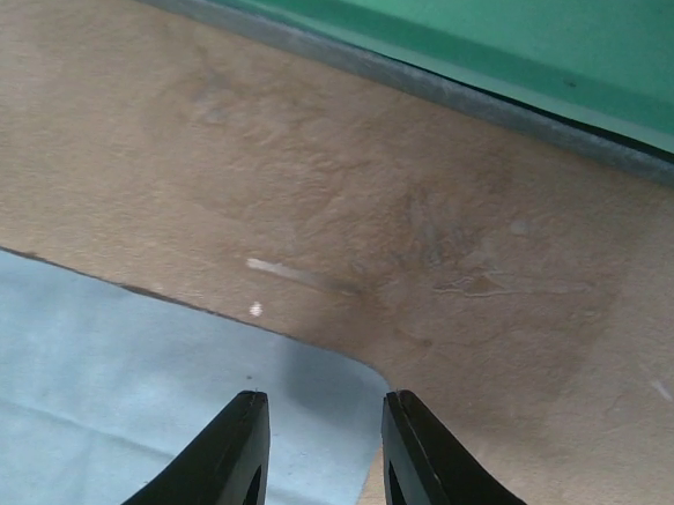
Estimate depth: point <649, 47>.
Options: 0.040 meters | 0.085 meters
0.085 meters
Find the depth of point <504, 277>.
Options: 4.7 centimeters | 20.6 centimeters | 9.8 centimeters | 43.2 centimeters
9.8 centimeters
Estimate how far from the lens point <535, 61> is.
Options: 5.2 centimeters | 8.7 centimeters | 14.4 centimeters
8.7 centimeters
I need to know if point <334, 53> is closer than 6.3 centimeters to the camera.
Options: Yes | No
No
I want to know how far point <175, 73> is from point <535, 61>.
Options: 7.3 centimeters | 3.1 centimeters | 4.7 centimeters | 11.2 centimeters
7.3 centimeters
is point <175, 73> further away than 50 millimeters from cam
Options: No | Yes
Yes
